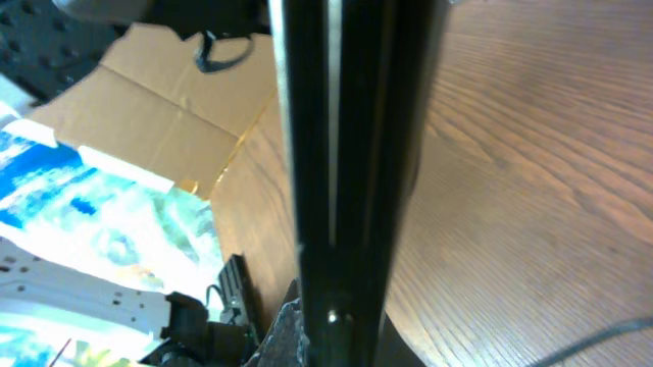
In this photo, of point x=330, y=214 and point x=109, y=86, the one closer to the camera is point x=330, y=214.
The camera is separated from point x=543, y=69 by 33.9 centimeters.
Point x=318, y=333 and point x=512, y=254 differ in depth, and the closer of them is point x=318, y=333.
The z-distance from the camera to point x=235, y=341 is 47.0 centimeters.
